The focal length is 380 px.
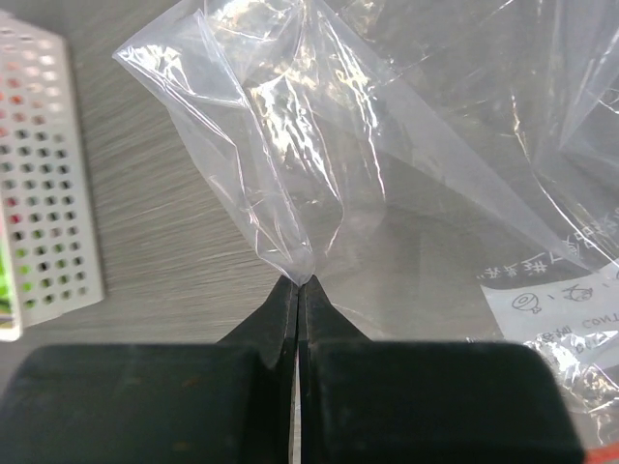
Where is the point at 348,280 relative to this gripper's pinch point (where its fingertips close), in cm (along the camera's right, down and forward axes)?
(3.1, 1.1, 9.7)

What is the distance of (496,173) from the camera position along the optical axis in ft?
0.649

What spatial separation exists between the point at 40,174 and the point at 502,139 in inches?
14.48

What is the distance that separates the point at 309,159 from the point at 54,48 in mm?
307

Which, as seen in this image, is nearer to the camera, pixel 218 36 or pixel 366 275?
pixel 366 275

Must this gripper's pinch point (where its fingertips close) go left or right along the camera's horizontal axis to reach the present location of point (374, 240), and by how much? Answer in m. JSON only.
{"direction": "right", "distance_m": 0.046}

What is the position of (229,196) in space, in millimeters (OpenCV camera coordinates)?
(-56, -30, 284)

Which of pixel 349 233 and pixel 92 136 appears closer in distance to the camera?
pixel 349 233

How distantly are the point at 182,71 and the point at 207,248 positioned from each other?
13.9cm

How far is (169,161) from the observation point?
12.57 inches

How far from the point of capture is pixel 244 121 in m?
0.267

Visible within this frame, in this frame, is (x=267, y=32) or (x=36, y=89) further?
(x=36, y=89)

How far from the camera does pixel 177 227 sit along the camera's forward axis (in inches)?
12.71

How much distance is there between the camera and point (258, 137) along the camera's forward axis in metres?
0.263

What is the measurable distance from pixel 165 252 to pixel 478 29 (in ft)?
0.923

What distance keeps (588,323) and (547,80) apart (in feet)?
0.390

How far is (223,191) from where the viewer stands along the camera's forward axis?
0.941 ft

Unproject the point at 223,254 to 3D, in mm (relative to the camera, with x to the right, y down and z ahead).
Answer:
(-63, 14, 299)

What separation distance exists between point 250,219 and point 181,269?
9.3 centimetres

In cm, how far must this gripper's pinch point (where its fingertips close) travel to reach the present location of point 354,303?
10.5

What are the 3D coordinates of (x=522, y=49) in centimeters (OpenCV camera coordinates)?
(10.7, -9.2, 18.4)

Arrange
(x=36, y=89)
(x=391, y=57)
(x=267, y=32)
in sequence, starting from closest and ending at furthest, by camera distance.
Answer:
(x=391, y=57)
(x=267, y=32)
(x=36, y=89)

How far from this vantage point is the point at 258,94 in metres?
0.260

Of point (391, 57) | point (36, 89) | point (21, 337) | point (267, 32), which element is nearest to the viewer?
point (391, 57)

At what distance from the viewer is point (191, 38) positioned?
0.285m

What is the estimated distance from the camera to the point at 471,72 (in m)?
0.197

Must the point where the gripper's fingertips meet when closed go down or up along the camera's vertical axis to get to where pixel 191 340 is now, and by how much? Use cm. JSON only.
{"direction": "down", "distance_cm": 7.3}
